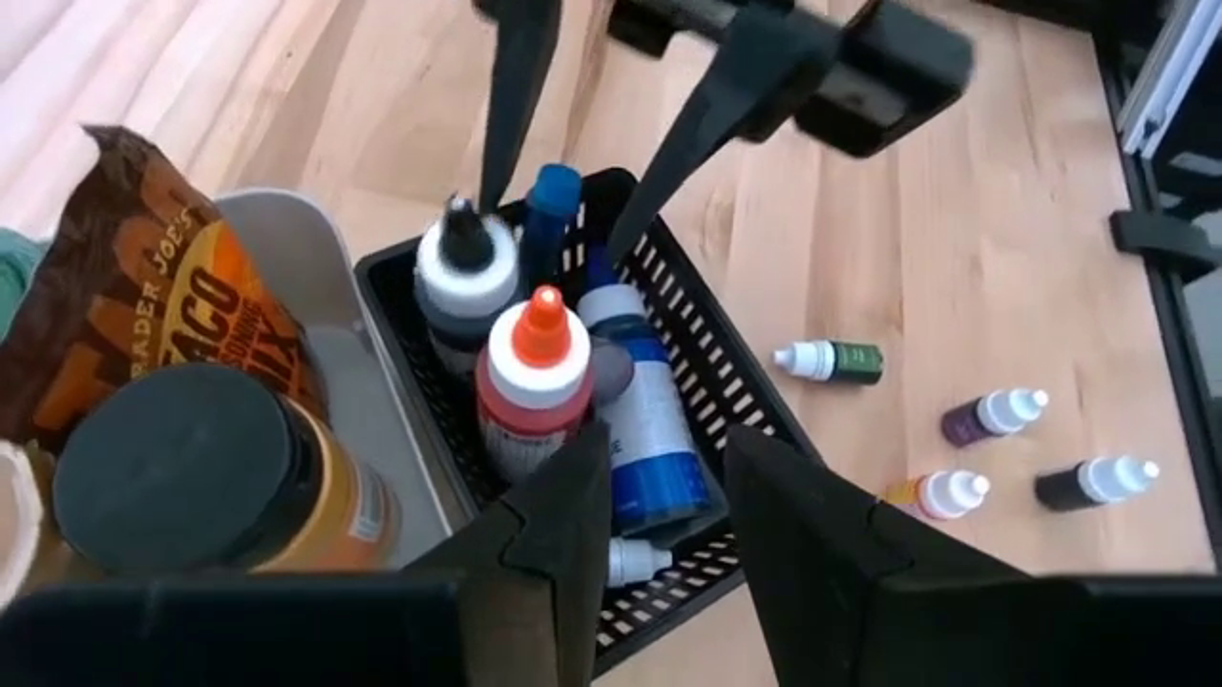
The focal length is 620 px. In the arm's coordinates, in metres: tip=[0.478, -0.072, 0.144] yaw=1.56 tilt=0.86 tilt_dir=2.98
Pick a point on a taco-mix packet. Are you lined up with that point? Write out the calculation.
Taco-mix packet: at (165, 287)
Going straight down, the gripper lands at: (581, 577)
Offset right in the picture ≈ -0.119 m
Offset up in the picture ≈ 0.051 m
Picture right, in the arm's axes = (cos(yaw), sin(yaw)) = (cos(1.56), sin(1.56)) = (0.011, 1.000)
Picture up, in the arm's axes = (-sin(yaw), cos(yaw)) = (-1.000, 0.011)
Move = offset right × picture right + offset up × picture up = -0.119 × (0.011, 1.000) + 0.051 × (-1.000, 0.011) = (-0.052, -0.118) m
New position = tip + move = (0.478, -0.072) + (-0.052, -0.118) = (0.426, -0.190) m
Distance to move = √((-0.052)² + (-0.118)²) = 0.129 m
Lined up (within 0.02 m)? 0.129 ≥ 0.02, so no
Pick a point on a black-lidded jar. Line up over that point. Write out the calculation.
Black-lidded jar: at (191, 478)
Going straight down, the gripper lands at: (581, 577)
Offset right in the picture ≈ -0.092 m
Offset up in the picture ≈ 0.000 m
Picture right, in the arm's axes = (cos(yaw), sin(yaw)) = (cos(1.56), sin(1.56)) = (0.011, 1.000)
Picture up, in the arm's axes = (-sin(yaw), cos(yaw)) = (-1.000, 0.011)
Move = offset right × picture right + offset up × picture up = -0.092 × (0.011, 1.000) + 0.000 × (-1.000, 0.011) = (-0.001, -0.092) m
New position = tip + move = (0.478, -0.072) + (-0.001, -0.092) = (0.477, -0.164) m
Distance to move = √((-0.001)² + (-0.092)²) = 0.092 m
Lined up before the move (within 0.02 m)? 0.092 ≥ 0.02, so no
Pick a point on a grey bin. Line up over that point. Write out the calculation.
Grey bin: at (363, 411)
Going straight down, the gripper lands at: (581, 577)
Offset right in the picture ≈ -0.089 m
Offset up in the picture ≈ 0.059 m
Picture right, in the arm's axes = (cos(yaw), sin(yaw)) = (cos(1.56), sin(1.56)) = (0.011, 1.000)
Picture up, in the arm's axes = (-sin(yaw), cos(yaw)) = (-1.000, 0.011)
Move = offset right × picture right + offset up × picture up = -0.089 × (0.011, 1.000) + 0.059 × (-1.000, 0.011) = (-0.060, -0.088) m
New position = tip + move = (0.478, -0.072) + (-0.060, -0.088) = (0.418, -0.160) m
Distance to move = √((-0.060)² + (-0.088)²) = 0.107 m
Lined up before the move (within 0.02 m)? 0.107 ≥ 0.02, so no
